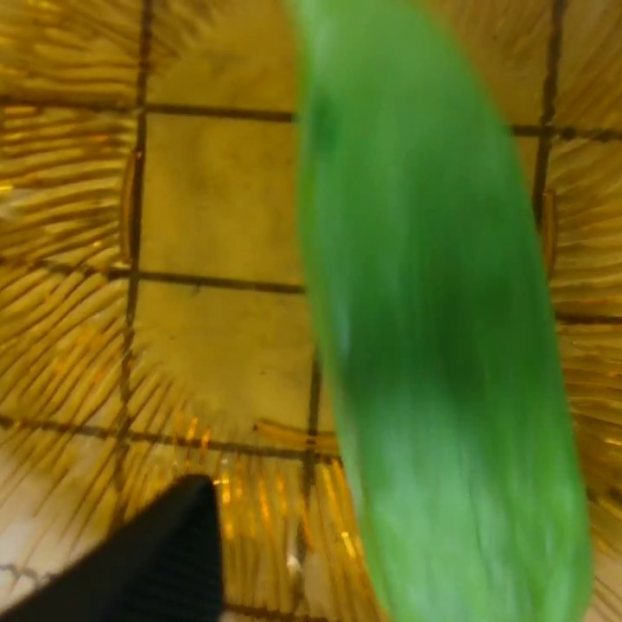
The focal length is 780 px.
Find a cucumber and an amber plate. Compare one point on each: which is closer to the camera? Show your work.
Cucumber: pixel (441, 345), depth ~ 16.6 cm
Amber plate: pixel (7, 258), depth ~ 19.1 cm
Compare the depths: 16.6 < 19.1
Answer: cucumber
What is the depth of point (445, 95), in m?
0.167
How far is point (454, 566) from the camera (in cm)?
17.2
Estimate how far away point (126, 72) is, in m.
0.183
